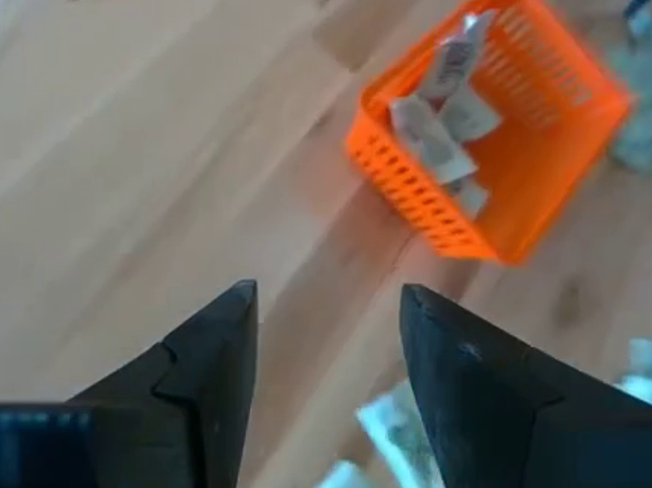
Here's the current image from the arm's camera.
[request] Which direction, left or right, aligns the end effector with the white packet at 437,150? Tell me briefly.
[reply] Right, as far as I can tell.
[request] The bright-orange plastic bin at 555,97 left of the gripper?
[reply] No.
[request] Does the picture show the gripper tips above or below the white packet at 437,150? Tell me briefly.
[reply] The gripper tips appear below the white packet at 437,150 in the picture.
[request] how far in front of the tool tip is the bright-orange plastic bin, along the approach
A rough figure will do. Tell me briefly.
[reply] Around 23 cm forward.
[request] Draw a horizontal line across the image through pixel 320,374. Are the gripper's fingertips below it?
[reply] No.
